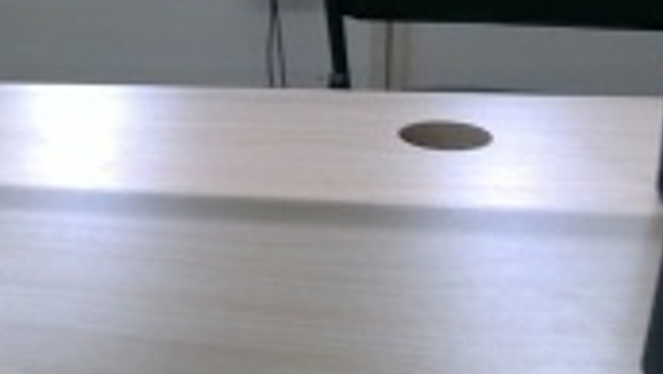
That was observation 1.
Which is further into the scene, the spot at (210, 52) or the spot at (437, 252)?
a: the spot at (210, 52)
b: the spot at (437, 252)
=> a
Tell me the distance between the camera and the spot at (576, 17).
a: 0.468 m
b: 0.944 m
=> b
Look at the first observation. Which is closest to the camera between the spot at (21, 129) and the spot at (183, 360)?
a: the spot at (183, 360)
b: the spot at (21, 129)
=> a
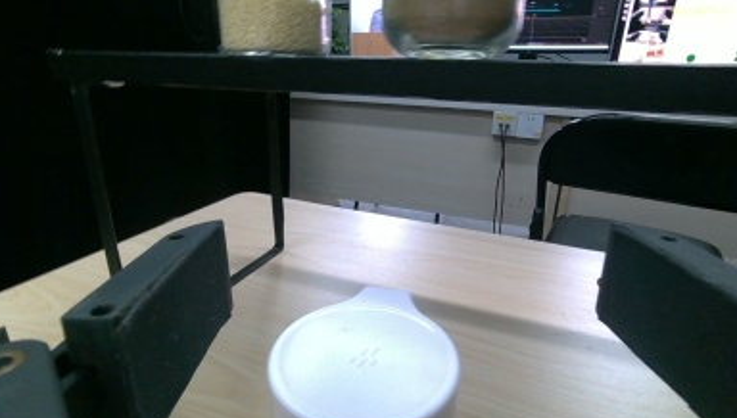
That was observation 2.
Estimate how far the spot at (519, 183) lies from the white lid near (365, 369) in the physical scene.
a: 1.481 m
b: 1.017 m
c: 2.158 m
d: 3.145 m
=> a
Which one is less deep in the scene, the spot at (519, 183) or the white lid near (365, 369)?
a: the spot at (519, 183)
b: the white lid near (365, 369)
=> b
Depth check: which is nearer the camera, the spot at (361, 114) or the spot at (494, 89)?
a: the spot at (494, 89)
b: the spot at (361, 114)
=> a
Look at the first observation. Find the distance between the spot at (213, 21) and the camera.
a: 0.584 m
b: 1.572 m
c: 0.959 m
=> b
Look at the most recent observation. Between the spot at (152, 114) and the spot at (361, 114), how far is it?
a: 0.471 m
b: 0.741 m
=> b
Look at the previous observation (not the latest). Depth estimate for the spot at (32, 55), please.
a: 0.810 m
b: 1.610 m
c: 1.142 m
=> b
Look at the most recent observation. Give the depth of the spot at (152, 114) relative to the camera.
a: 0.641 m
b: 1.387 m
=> b
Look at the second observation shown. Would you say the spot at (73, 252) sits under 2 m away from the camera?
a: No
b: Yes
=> b
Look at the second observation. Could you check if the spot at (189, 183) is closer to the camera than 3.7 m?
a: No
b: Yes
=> b
